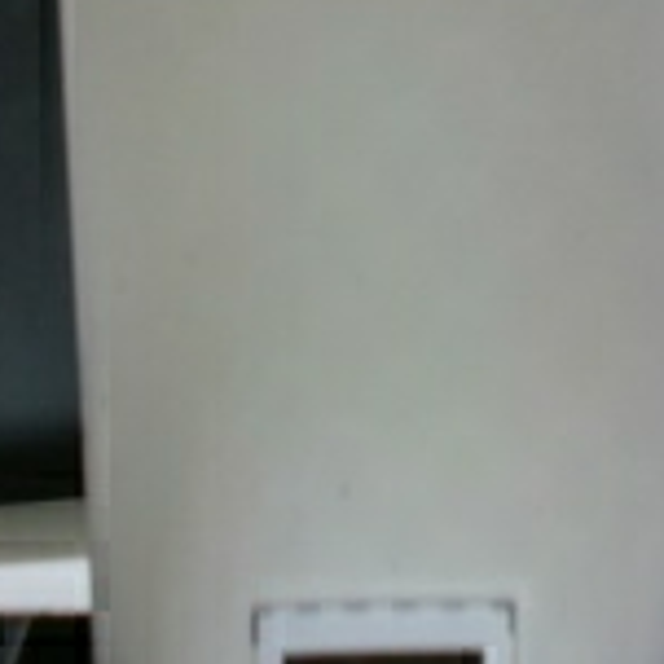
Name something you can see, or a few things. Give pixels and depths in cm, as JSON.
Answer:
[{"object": "panel", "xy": [358, 244], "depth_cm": 6.5}]

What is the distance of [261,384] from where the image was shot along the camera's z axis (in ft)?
0.219

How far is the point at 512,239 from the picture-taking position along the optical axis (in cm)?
6.5

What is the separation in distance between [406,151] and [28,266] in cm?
23.9

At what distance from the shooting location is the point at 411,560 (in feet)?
0.226

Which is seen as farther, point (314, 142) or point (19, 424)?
point (19, 424)

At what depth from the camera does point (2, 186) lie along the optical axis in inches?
10.37

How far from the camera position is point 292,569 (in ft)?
0.226

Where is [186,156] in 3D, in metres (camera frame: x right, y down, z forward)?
(-0.013, -0.009, 0.064)

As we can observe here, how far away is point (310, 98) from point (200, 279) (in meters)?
0.014

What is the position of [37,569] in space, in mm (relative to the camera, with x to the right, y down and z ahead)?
(-115, 52, 273)

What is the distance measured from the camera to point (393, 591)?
69 millimetres

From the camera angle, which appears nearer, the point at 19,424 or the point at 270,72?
the point at 270,72

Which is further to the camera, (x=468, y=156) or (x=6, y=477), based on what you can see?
(x=6, y=477)

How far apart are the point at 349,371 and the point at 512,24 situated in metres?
0.023

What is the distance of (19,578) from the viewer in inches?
10.76

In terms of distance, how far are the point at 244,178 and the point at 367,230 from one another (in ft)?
0.039

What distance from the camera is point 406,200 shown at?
0.065m
